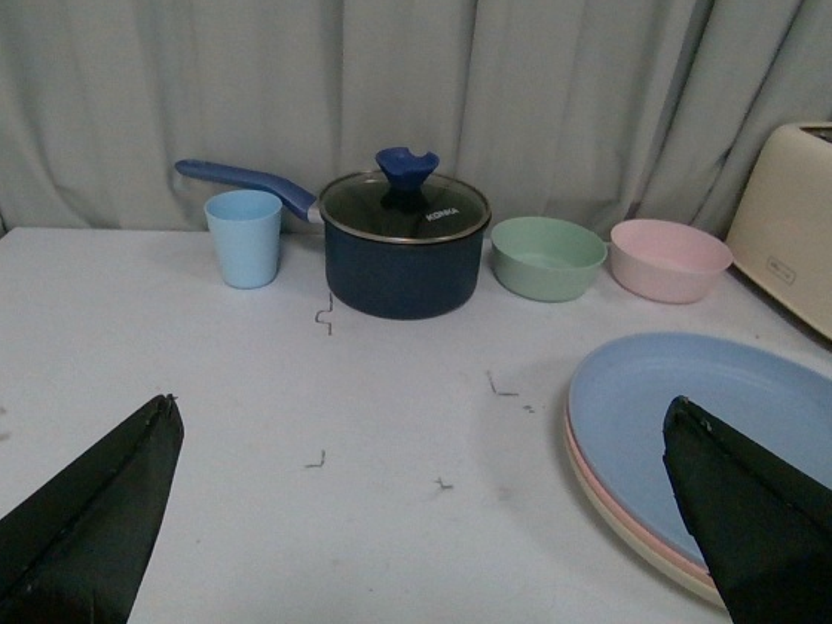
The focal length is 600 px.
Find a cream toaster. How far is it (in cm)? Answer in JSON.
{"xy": [780, 231], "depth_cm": 59.2}
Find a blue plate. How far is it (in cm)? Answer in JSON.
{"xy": [774, 400], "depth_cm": 46.1}
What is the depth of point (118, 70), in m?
0.58
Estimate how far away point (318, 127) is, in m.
0.63
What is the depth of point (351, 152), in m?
0.64
